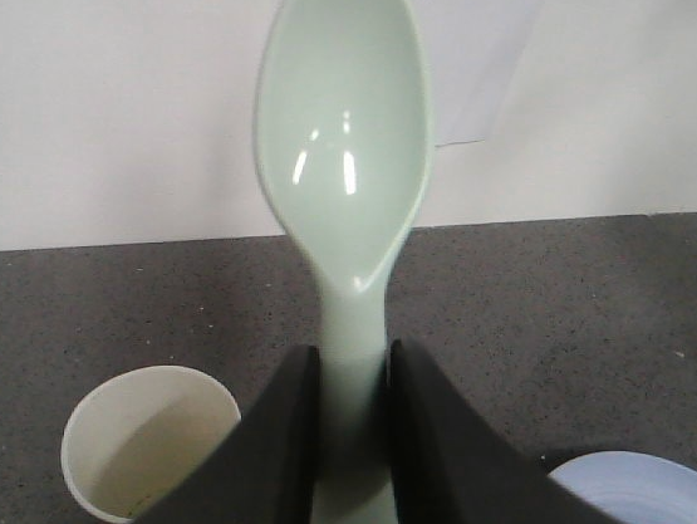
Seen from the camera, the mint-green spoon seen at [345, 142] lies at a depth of 0.122 meters.
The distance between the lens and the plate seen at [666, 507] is 0.471 meters.
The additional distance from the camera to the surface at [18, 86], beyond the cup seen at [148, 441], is 0.077 meters.
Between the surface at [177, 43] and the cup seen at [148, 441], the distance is 0.295 meters.
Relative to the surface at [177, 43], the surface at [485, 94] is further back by 0.091 meters.
